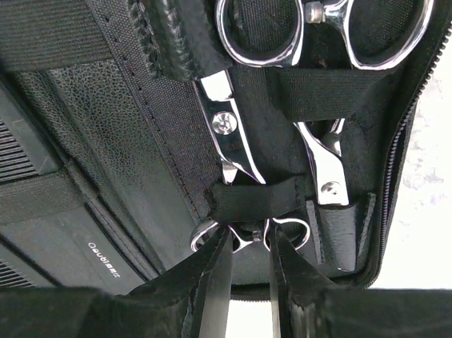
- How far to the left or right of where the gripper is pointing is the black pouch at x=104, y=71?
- Maybe 4.3 centimeters left.
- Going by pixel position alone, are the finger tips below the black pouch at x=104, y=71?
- Yes.
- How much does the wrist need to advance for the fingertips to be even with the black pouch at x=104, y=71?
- Roughly 0.7 centimeters ahead of the tips.
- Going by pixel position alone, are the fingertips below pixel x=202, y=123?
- Yes.
